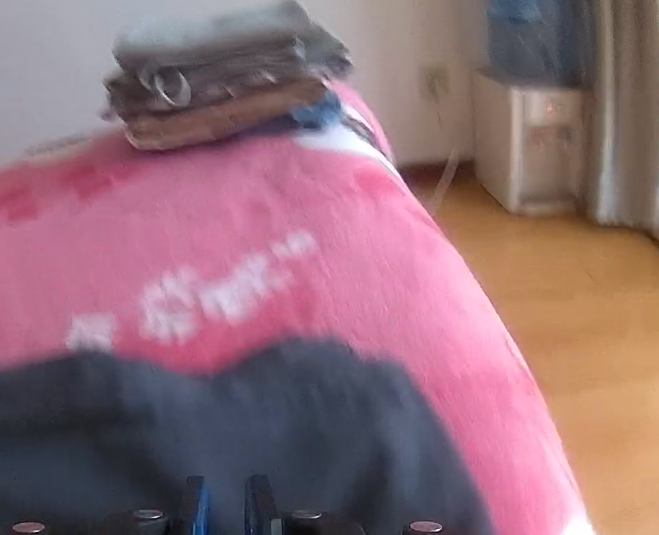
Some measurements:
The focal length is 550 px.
Is the curtain at [622, 39] nearer the camera than the point at [125, 212] is? Answer: no
Is the point at [49, 490] nearer the camera than the pink flowered blanket at [102, 238] is? Answer: yes
Is the point at [84, 187] nearer the camera than the point at [15, 499] is? Answer: no
Is the point at [505, 260] nearer the camera than the point at [588, 482] is? Answer: no
Give the depth of the point at [2, 342] relative to the camera. Answer: 12.7 in
How far apart, point to point, are the point at [505, 260] and the point at [2, 342]? Answer: 44.9 in
how far apart the curtain at [622, 39] and the pink flowered blanket at [102, 238] Answer: 50.4 in
